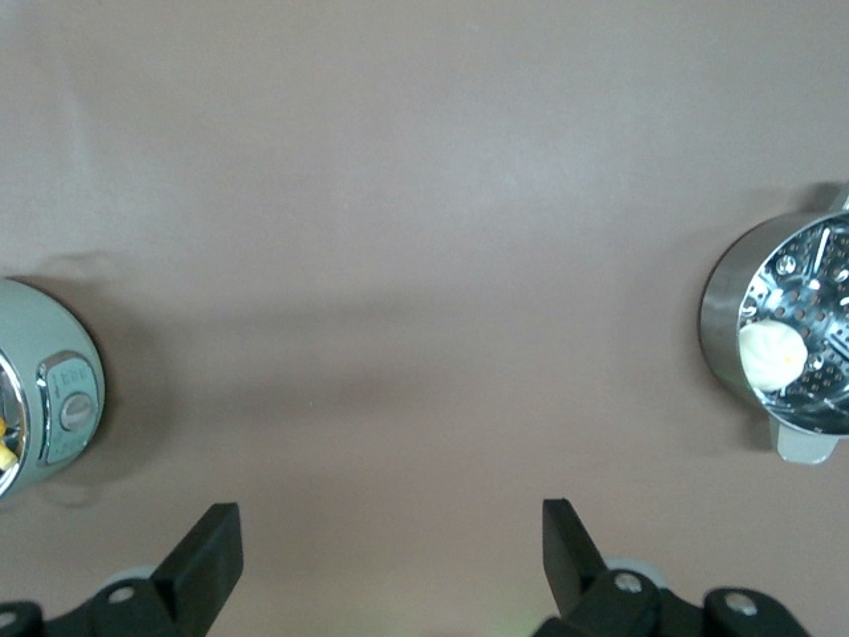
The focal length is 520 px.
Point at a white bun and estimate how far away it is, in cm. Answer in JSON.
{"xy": [774, 354], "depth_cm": 55.9}
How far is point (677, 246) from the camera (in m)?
0.577
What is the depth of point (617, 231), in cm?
57.6
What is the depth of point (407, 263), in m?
0.590
